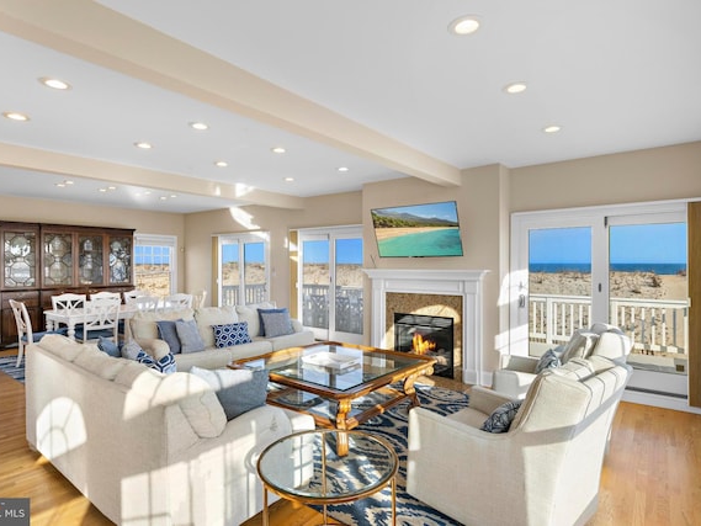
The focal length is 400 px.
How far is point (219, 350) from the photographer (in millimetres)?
4354

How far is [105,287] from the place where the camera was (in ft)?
24.6

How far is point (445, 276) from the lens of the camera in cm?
499

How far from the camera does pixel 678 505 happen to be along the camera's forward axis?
2.45m

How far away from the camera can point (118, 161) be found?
4418 millimetres

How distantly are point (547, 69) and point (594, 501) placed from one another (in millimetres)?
2500

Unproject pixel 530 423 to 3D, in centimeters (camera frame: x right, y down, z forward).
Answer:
(83, 74, 189)

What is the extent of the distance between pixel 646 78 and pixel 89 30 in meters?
3.12

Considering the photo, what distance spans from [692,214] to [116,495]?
5.01 m

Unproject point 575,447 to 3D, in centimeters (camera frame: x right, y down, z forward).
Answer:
(105, 86, 192)

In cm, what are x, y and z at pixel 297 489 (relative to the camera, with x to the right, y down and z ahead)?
(-23, 98, 174)

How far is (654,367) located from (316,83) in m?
4.35

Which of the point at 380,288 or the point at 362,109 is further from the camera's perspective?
the point at 380,288

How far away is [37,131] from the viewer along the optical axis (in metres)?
3.36

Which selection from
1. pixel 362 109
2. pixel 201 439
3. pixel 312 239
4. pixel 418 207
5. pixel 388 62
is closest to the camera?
pixel 201 439

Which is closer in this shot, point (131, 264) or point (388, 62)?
point (388, 62)

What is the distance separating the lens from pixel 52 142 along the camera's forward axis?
3.66 meters

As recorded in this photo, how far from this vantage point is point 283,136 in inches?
145

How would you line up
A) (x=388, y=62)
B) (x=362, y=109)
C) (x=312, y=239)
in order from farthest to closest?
(x=312, y=239)
(x=362, y=109)
(x=388, y=62)

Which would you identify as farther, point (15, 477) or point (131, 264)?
point (131, 264)

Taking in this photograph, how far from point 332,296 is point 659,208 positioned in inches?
176

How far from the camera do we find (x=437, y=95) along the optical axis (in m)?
2.78

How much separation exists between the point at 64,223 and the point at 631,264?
864 centimetres
